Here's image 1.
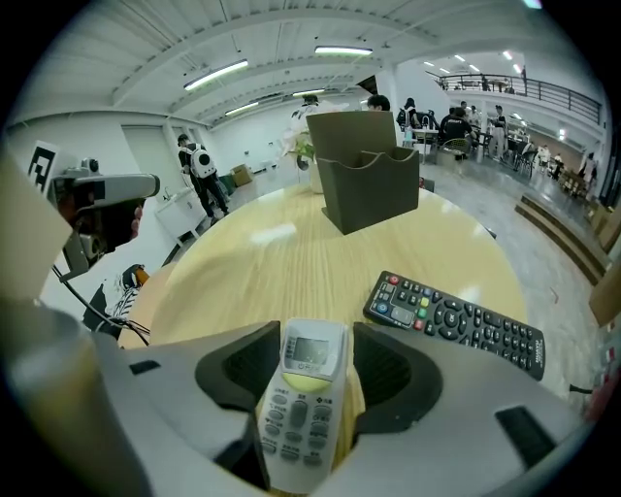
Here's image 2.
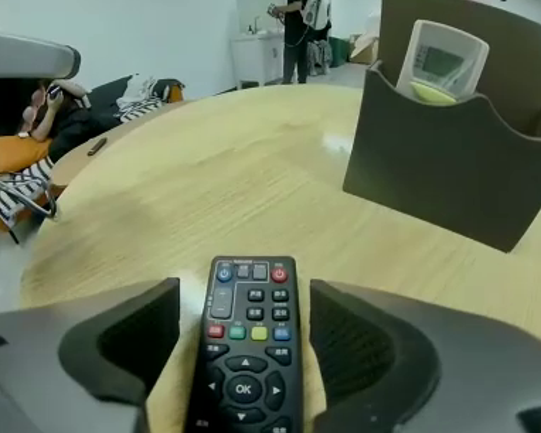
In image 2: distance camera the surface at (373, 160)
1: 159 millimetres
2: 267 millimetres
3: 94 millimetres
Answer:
1: 159 millimetres
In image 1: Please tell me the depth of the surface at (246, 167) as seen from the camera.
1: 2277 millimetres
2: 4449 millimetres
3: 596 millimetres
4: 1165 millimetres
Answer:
2: 4449 millimetres
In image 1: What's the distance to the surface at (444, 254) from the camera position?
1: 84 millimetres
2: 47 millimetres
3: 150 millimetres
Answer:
3: 150 millimetres
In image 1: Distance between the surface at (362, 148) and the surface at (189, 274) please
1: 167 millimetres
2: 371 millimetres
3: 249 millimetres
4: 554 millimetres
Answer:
2: 371 millimetres
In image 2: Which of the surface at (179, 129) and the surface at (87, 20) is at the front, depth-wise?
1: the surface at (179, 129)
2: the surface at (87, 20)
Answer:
1: the surface at (179, 129)
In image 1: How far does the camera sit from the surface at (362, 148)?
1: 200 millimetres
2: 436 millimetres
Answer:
1: 200 millimetres
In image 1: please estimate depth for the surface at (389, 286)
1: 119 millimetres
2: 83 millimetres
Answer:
1: 119 millimetres
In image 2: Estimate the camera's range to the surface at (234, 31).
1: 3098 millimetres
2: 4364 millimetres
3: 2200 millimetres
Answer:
3: 2200 millimetres
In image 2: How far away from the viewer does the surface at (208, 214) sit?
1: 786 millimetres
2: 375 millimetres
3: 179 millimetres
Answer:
3: 179 millimetres
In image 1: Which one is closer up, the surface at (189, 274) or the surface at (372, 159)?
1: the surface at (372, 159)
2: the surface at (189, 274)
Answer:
1: the surface at (372, 159)
